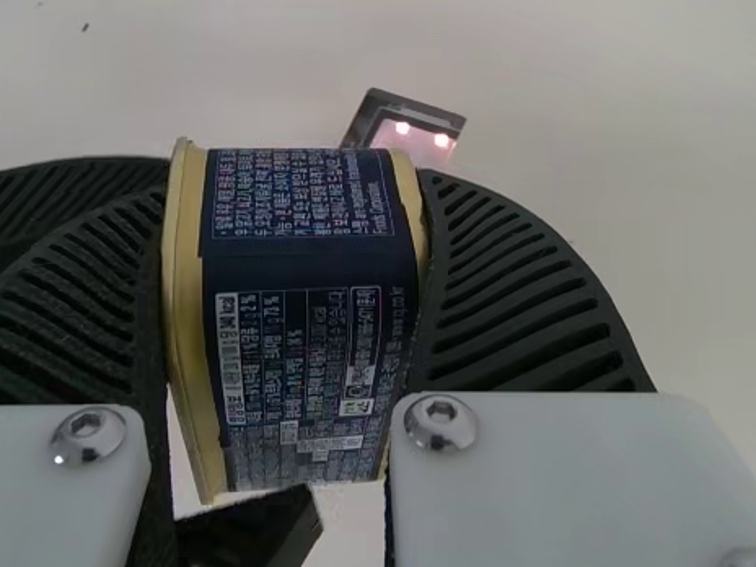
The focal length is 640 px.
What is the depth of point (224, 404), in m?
0.110
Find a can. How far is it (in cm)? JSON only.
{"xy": [295, 248], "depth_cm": 10.4}
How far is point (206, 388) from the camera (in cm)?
10.8
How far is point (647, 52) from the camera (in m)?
0.335
